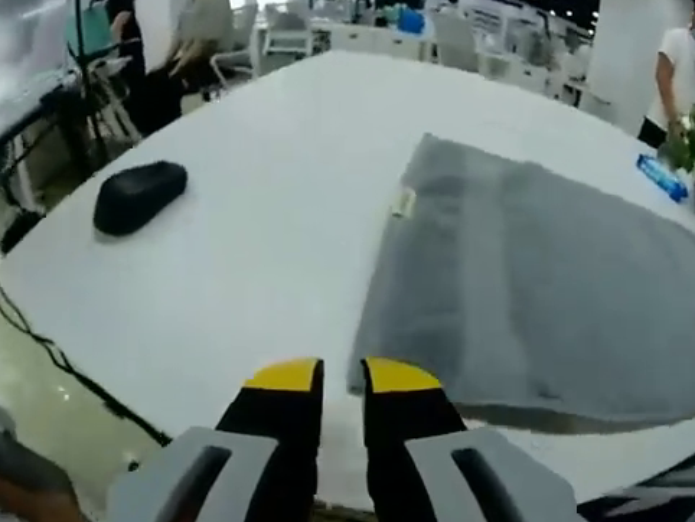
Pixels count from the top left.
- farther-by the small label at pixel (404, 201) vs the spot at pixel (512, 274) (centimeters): 5.3
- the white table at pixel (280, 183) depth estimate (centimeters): 27.7
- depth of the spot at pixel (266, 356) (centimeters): 15.7
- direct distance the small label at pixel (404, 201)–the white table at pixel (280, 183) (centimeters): 11.6
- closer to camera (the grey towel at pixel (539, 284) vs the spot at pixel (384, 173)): grey towel at pixel (539, 284)
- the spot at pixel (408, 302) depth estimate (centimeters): 18.9
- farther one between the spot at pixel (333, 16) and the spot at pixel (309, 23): spot at pixel (333, 16)
